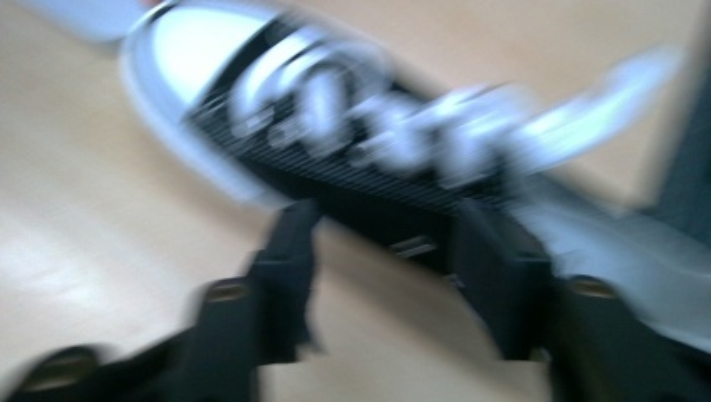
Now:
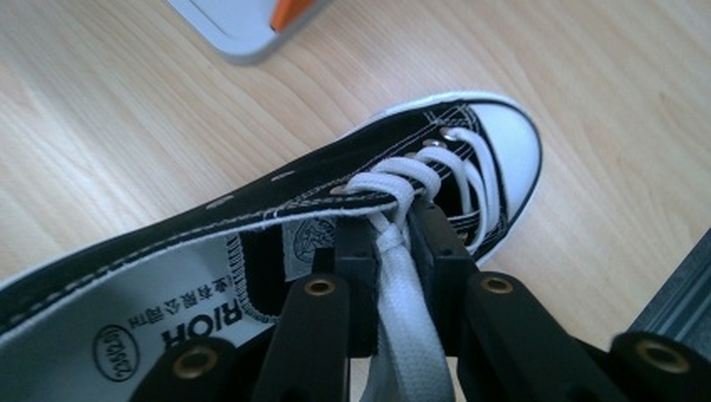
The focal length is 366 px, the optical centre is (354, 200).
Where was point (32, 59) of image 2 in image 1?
out of view
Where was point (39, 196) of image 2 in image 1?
out of view
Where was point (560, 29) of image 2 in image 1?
out of view
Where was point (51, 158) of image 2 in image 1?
out of view
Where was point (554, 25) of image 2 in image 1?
out of view
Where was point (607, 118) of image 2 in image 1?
[547, 24]
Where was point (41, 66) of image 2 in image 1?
out of view
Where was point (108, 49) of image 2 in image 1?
out of view
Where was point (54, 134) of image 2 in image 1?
out of view
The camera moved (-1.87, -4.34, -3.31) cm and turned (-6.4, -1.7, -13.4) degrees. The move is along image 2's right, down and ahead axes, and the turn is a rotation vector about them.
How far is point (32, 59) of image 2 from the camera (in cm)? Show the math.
Match in image 1: out of view, so can't triangulate
Depth ~ 20.3 cm
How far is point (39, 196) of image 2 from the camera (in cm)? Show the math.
Match in image 1: out of view, so can't triangulate
Depth ~ 19.5 cm
